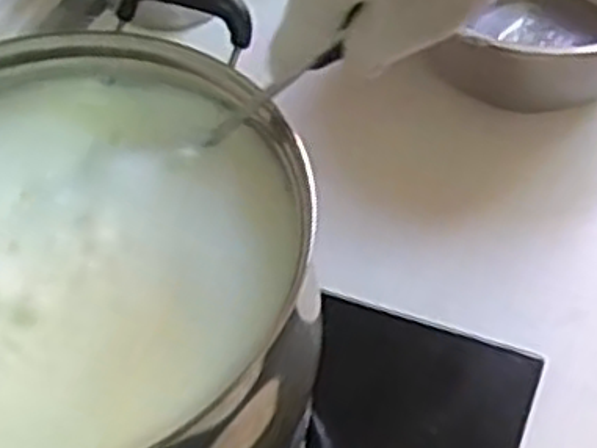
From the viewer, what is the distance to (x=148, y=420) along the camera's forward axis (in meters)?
0.45

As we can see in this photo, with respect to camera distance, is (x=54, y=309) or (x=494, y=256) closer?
(x=54, y=309)

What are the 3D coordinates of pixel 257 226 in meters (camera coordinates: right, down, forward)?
(-0.021, 0.001, 0.503)

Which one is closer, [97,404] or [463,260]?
[97,404]

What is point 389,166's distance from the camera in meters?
0.79

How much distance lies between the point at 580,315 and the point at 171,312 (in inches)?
13.10

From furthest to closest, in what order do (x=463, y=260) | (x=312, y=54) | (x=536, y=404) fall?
(x=463, y=260)
(x=536, y=404)
(x=312, y=54)

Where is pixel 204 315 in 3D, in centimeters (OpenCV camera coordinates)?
(-4.6, 4.5, 48.6)

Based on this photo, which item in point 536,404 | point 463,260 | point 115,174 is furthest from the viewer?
point 463,260

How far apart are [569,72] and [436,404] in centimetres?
40.0

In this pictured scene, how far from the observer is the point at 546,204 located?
2.557 feet

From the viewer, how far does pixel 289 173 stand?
507 mm

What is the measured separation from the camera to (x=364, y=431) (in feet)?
3.14

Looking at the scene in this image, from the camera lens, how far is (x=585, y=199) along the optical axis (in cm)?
77.6

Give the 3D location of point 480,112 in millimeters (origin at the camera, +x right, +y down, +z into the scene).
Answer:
(153, -94, 816)

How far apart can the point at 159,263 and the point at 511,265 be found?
0.33 m

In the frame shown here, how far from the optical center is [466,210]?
0.78 metres

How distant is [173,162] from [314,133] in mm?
267

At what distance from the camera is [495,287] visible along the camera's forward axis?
2.340 feet

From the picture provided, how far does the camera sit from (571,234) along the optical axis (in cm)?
75.2

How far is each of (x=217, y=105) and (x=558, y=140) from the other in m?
0.37

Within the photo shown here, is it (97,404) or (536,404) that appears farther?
(536,404)

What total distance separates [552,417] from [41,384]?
35.2cm
